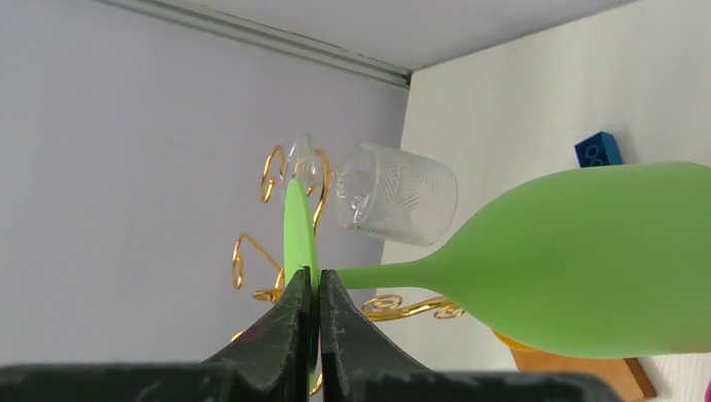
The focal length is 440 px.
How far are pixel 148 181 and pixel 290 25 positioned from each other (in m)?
0.344

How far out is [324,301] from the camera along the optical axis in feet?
0.364

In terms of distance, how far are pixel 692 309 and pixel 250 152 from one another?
0.692 metres

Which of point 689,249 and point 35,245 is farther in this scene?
point 35,245

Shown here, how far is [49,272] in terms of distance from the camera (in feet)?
2.103

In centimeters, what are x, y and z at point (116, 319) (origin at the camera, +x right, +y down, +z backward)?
(-39.1, 19.3, -68.9)

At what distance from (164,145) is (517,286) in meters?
0.670

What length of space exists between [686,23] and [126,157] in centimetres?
72.0

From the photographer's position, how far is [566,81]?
20.91 inches

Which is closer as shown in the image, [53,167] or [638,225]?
[638,225]

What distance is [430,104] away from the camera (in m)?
0.767

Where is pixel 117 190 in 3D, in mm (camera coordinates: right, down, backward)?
(-378, -16, -676)

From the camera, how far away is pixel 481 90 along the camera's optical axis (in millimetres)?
659

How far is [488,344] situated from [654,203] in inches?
17.89

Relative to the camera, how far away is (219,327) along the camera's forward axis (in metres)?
0.767

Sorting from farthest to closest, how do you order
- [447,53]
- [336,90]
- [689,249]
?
[336,90] → [447,53] → [689,249]

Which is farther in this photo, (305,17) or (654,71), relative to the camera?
(305,17)

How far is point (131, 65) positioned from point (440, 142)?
1.650 feet

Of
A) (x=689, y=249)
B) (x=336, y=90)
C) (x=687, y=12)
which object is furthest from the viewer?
(x=336, y=90)

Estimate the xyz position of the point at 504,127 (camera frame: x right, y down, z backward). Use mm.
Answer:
(200, -98, -607)

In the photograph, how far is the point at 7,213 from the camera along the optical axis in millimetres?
612

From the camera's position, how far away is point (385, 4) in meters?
0.607

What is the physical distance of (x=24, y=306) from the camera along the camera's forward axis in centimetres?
63.0
